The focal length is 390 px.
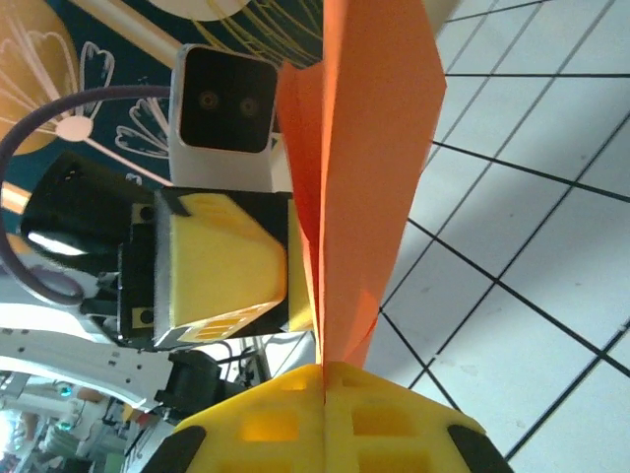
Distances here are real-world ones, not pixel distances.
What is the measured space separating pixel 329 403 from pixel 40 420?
58.98 inches

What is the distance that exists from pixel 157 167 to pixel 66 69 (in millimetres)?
194

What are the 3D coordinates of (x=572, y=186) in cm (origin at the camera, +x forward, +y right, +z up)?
(31.6, 21.2, 4.4)

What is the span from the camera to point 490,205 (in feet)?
1.24

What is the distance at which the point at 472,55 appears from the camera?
52.8 cm

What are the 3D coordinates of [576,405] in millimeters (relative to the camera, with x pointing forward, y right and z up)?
(244, 166, -104)

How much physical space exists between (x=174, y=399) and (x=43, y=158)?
0.46 metres

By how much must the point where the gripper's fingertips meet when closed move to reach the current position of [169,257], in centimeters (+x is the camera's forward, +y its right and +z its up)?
(2.1, -4.4, 2.9)

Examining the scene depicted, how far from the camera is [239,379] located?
2.055ft

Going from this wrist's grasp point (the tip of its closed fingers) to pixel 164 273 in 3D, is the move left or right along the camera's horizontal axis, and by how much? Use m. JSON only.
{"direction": "left", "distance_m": 0.049}

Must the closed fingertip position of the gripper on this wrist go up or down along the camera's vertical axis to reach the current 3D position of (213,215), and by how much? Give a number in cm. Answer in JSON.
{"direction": "up", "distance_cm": 4.2}

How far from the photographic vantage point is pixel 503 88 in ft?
1.46

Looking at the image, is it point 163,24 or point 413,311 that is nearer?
point 413,311

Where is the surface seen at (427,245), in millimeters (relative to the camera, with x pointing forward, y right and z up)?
(426, 124, -6)

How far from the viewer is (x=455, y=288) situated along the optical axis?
0.37 m

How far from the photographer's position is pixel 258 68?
17.4cm

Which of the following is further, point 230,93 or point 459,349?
point 459,349

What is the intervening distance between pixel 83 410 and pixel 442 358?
4.229 feet

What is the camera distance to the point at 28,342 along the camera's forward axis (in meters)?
0.40

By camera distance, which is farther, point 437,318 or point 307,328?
point 437,318

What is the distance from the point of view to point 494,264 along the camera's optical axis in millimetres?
342

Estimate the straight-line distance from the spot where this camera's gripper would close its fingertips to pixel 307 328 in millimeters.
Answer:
73

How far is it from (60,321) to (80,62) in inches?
19.21

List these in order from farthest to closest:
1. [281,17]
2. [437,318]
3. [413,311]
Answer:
[281,17] > [413,311] > [437,318]

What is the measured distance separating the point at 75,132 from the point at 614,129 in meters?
0.71

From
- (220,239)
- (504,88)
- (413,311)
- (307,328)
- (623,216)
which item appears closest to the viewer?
(220,239)

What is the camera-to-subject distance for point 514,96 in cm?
42.2
